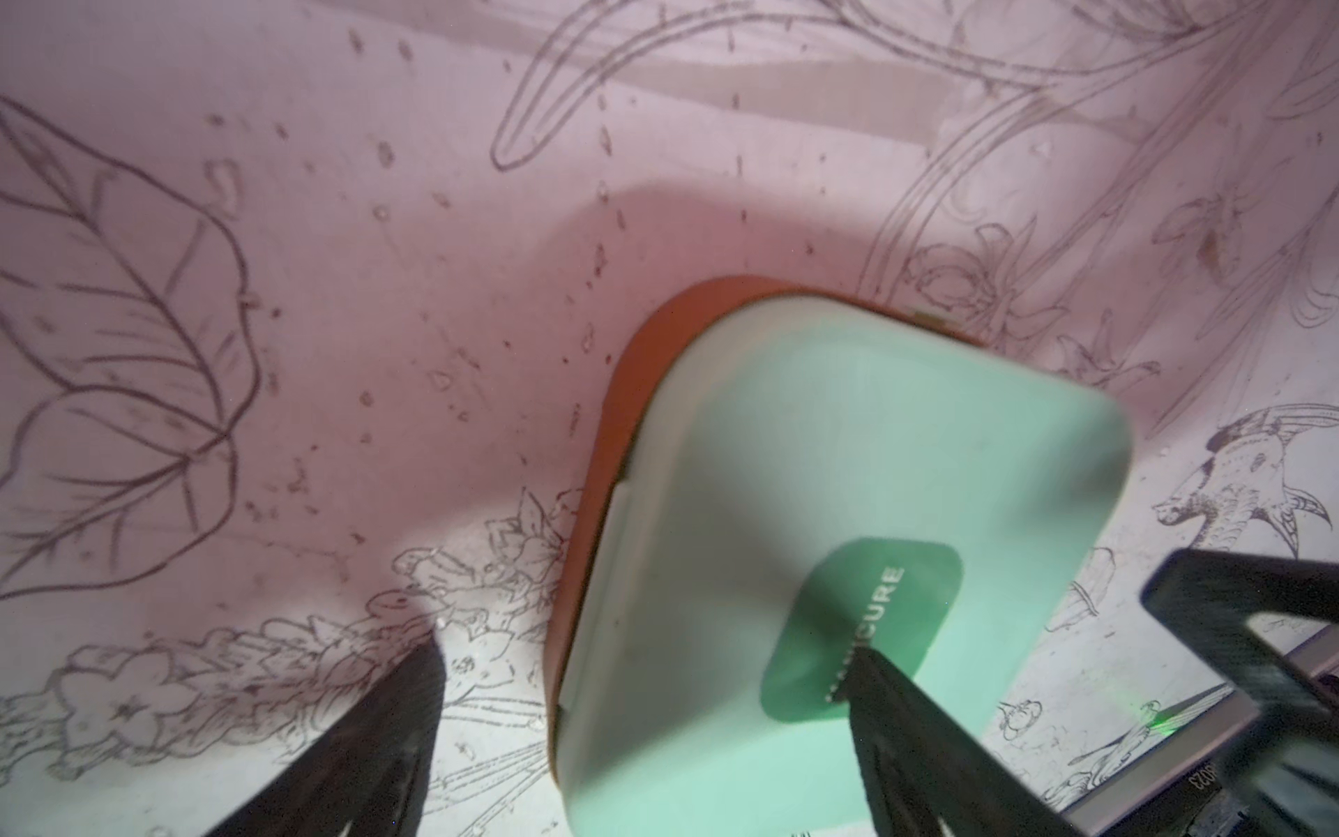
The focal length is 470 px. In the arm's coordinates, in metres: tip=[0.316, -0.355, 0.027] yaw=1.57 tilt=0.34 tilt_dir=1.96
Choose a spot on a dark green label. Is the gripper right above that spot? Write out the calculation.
Dark green label: pixel (833, 600)
Going straight down, the gripper lands at: (647, 677)
Offset right in the picture ~ 0.030 m
Offset up in the picture ~ 0.021 m
Picture right, in the arm's axes = (cos(yaw), sin(yaw)) = (cos(1.57), sin(1.57)) = (0.001, 1.000)
Picture up, in the arm's axes = (-sin(yaw), cos(yaw)) = (-1.000, 0.001)
Move = offset right * picture right + offset up * picture up = 0.030 * (0.001, 1.000) + 0.021 * (-1.000, 0.001) = (-0.021, 0.030) m
Target = tip + move = (0.316, -0.355) + (-0.021, 0.030) = (0.295, -0.325) m
Length of the move = sqrt((-0.021)**2 + 0.030**2) = 0.037 m
Lined up (within 0.02 m)? 0.037 >= 0.02, so no
